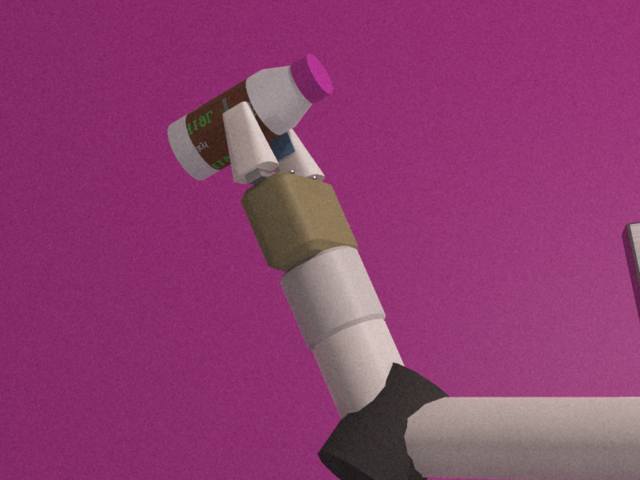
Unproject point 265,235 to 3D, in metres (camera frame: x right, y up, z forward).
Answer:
(-0.034, 0.003, 1.108)

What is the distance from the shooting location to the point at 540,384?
2107mm

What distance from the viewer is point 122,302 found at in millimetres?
2144

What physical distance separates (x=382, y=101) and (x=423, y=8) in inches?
5.63

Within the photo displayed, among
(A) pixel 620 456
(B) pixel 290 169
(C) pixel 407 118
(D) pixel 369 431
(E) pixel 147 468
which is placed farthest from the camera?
(C) pixel 407 118

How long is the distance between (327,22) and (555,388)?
559mm

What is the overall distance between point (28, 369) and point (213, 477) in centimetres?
26.0

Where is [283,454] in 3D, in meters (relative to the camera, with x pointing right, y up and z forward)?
(-0.043, -0.252, 2.078)

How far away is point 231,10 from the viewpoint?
2.283 metres

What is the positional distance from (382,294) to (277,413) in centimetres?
19.5

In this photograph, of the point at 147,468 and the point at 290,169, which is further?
the point at 147,468

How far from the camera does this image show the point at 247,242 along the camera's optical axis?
2171mm

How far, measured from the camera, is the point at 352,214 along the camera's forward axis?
2.184 m

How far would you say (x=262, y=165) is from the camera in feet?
3.639

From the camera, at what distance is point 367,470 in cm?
106.4

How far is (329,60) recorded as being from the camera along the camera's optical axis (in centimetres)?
225.7

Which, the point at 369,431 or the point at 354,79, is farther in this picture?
the point at 354,79
